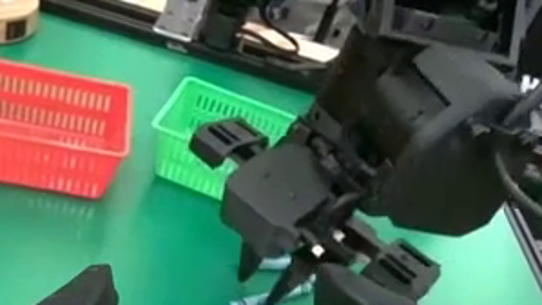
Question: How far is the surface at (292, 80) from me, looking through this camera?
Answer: 764 millimetres.

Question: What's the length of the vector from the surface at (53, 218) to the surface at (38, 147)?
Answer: Approximately 57 millimetres.

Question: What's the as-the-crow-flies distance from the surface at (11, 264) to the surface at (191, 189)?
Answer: Just about 188 millimetres.

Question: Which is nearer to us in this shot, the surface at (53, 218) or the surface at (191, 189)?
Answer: It's the surface at (53, 218).

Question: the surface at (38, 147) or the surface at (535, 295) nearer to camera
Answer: Going with the surface at (38, 147).

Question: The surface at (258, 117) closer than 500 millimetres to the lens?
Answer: no

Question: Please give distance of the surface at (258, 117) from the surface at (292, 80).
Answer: Estimated: 182 millimetres.

